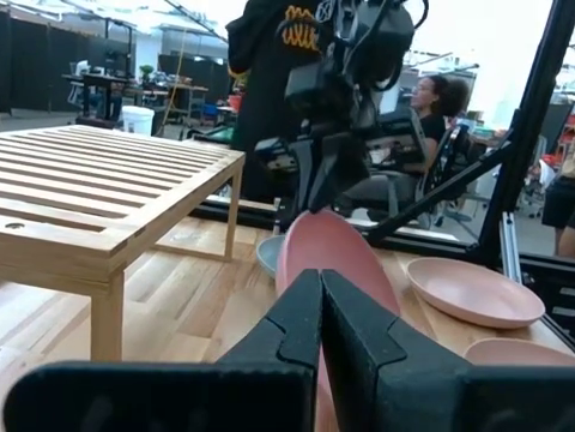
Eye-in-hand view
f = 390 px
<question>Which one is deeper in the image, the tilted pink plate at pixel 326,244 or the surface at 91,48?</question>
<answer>The surface at 91,48</answer>
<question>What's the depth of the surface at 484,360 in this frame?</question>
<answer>Around 43.5 cm</answer>
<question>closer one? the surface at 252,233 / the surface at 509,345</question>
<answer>The surface at 509,345</answer>
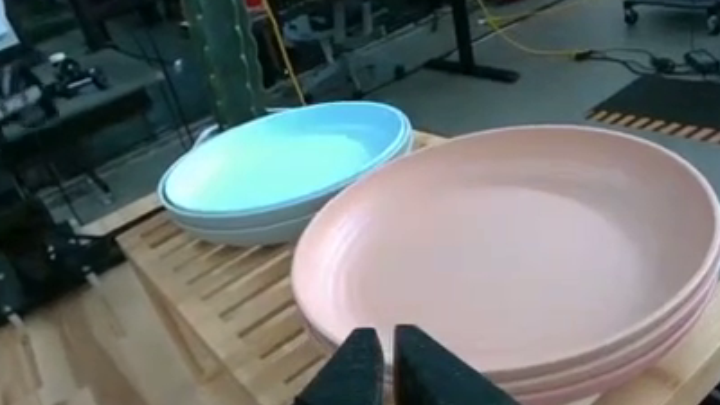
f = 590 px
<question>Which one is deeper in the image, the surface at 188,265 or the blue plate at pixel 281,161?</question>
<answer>The blue plate at pixel 281,161</answer>
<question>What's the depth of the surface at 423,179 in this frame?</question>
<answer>Around 36.6 cm</answer>
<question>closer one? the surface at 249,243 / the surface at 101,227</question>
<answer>The surface at 249,243</answer>
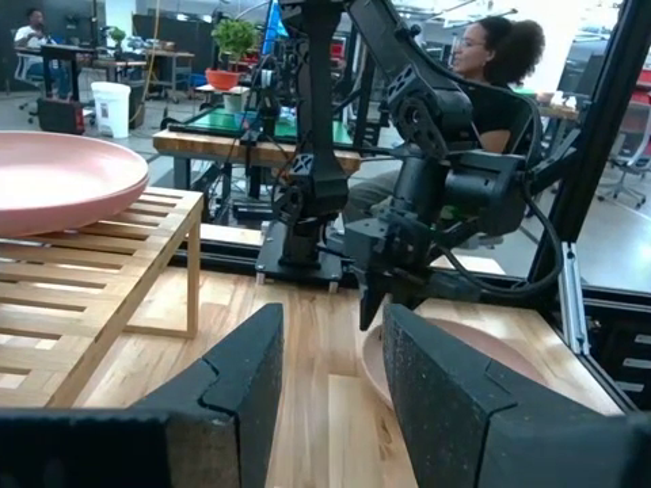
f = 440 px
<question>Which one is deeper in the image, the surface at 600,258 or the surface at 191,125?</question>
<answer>The surface at 600,258</answer>
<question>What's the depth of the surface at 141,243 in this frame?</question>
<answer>Around 31.7 cm</answer>
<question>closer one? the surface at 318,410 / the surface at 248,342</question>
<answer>The surface at 248,342</answer>
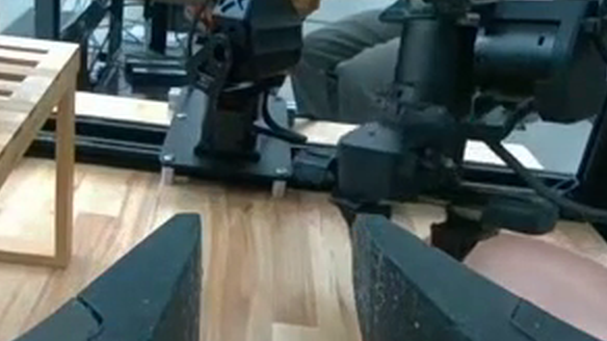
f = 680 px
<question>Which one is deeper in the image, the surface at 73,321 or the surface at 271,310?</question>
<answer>The surface at 271,310</answer>
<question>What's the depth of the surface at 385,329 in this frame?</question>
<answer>Around 9.1 cm</answer>
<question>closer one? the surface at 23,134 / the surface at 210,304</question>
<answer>The surface at 23,134</answer>
